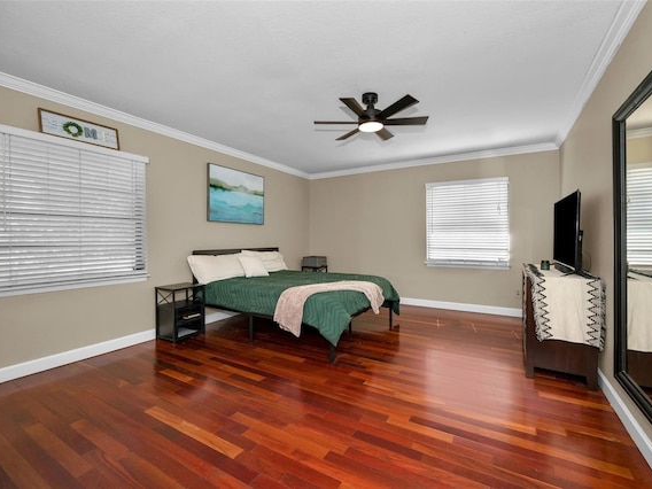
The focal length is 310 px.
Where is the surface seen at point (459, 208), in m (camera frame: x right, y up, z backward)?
(2.21, 0.60, -5.01)

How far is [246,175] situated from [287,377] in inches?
137

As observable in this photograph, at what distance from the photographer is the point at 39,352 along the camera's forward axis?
2.96m

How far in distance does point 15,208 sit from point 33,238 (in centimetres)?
29

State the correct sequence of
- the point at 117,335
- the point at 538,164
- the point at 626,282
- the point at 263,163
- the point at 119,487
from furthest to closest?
the point at 263,163
the point at 538,164
the point at 117,335
the point at 626,282
the point at 119,487

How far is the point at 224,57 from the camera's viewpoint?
2420 millimetres

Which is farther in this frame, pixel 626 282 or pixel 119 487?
pixel 626 282

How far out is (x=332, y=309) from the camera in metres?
3.07

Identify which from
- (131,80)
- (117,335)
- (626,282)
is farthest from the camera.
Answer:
(117,335)

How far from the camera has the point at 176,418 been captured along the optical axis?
2.15m

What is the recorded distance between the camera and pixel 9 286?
2.77m

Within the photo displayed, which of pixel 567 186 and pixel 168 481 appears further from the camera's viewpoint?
pixel 567 186

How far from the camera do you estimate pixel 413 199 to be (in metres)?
5.44

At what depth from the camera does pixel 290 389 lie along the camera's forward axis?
2.52 metres

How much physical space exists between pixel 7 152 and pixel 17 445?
238cm

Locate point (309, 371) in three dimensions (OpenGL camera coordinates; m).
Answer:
(-0.15, -1.18, -2.86)

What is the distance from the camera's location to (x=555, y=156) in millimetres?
4386

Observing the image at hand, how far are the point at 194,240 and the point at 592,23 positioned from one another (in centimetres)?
456

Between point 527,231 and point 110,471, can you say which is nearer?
point 110,471

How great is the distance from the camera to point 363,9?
188 cm

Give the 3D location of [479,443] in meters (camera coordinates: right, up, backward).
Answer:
(0.92, -1.19, -1.81)

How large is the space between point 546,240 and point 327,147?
139 inches

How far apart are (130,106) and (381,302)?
3.57 meters
